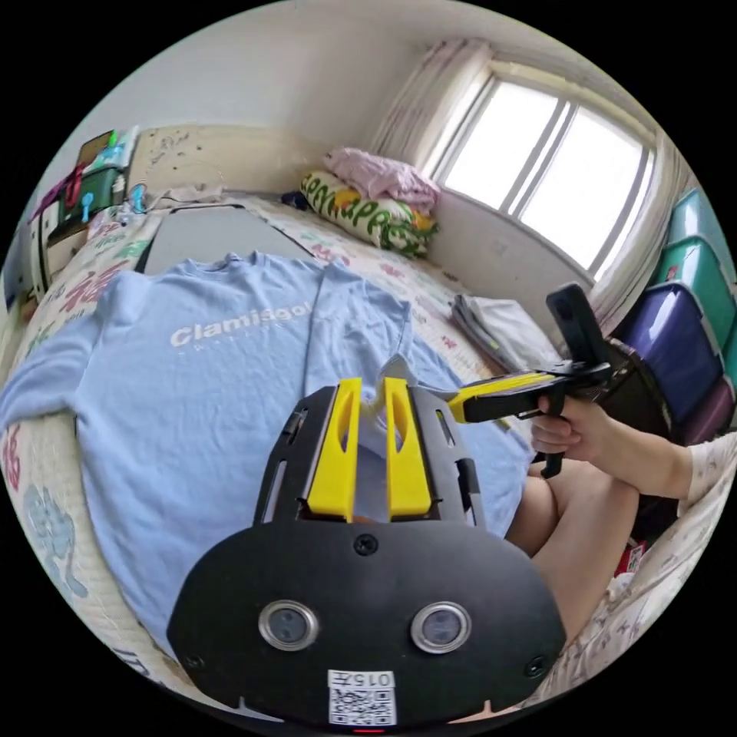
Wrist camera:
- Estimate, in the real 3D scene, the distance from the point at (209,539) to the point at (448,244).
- about 70.1 inches
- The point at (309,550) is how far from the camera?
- about 1.7 inches
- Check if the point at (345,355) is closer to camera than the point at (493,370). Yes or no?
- yes
